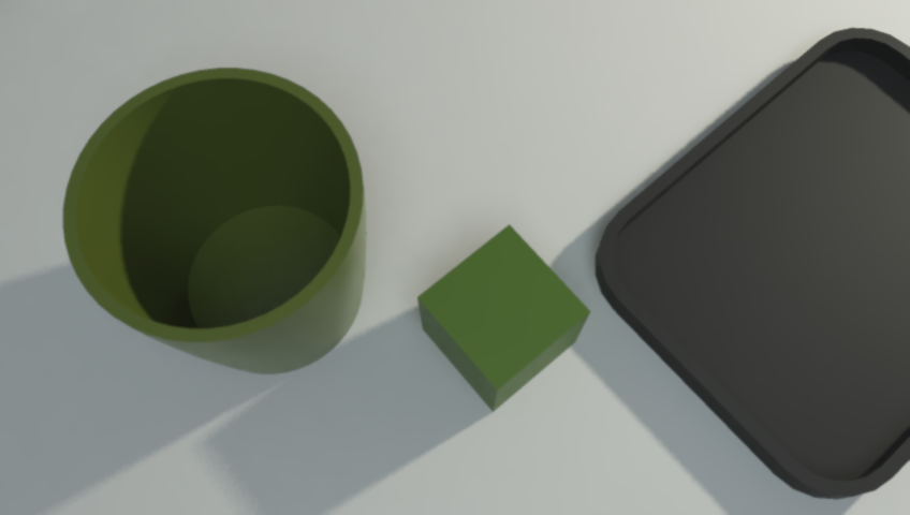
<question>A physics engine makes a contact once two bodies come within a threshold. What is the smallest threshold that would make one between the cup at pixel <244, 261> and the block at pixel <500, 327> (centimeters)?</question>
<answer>2 cm</answer>
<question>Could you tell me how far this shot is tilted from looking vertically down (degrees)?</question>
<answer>20°</answer>
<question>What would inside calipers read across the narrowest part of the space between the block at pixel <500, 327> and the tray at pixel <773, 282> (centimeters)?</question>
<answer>2 cm</answer>
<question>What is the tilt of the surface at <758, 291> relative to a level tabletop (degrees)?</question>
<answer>0°</answer>
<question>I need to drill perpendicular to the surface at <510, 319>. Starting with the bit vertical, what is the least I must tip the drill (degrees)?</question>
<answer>0°</answer>
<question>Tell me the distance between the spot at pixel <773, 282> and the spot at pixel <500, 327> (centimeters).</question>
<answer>11 cm</answer>
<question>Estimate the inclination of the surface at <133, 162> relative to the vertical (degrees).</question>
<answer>5°</answer>
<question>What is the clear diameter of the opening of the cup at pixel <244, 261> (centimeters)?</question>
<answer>8 cm</answer>
